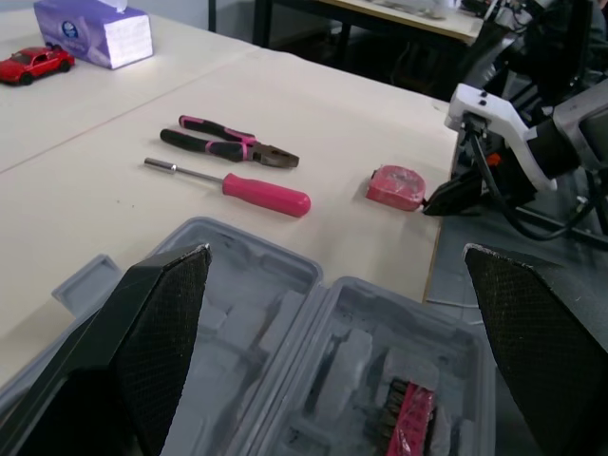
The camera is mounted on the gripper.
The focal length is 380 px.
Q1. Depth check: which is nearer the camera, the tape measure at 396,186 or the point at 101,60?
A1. The tape measure at 396,186.

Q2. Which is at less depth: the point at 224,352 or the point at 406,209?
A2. The point at 224,352.

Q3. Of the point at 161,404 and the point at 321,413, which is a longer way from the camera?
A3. The point at 321,413.

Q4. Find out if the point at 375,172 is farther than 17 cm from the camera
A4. Yes.

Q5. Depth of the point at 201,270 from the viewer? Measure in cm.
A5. Around 9.4 cm.

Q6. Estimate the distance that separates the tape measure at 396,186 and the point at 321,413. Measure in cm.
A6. Around 25.8 cm.

